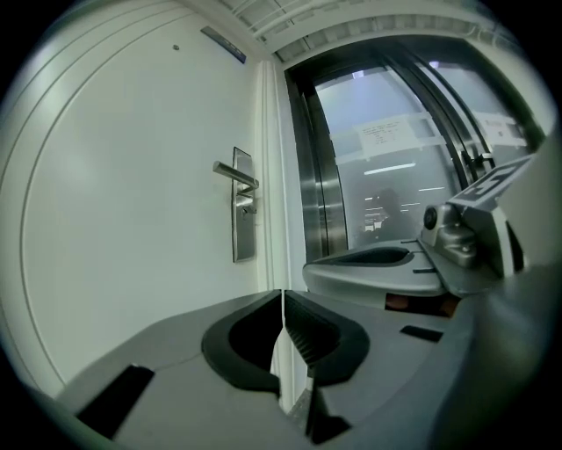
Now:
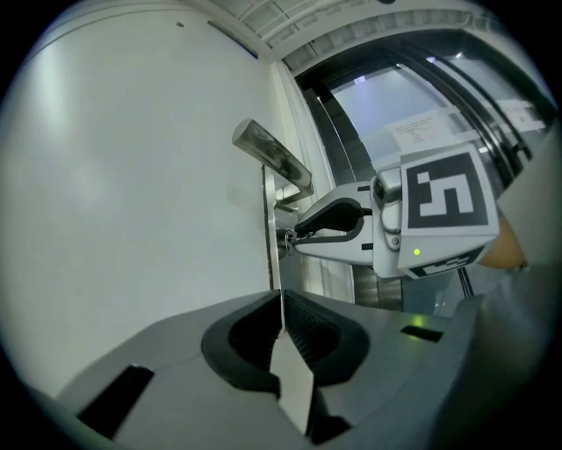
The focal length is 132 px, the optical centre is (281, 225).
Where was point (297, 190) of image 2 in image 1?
[248, 184]
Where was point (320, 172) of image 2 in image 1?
[276, 169]
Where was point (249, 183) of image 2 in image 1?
[223, 180]
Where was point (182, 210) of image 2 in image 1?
[192, 194]
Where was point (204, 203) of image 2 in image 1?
[201, 191]
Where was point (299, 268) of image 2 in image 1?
[250, 226]
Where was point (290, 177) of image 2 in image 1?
[240, 179]
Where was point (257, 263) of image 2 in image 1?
[225, 219]
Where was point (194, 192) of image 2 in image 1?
[197, 186]
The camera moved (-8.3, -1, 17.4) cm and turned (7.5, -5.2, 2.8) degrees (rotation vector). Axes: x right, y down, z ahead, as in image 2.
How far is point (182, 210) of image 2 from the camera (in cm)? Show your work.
Same point in image 1: (192, 194)
Lens distortion: too large to triangulate
Depth by eye: about 9.9 cm
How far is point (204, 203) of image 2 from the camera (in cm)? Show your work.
Same point in image 1: (201, 191)
Lens distortion: too large to triangulate
Depth by eye: about 11.7 cm
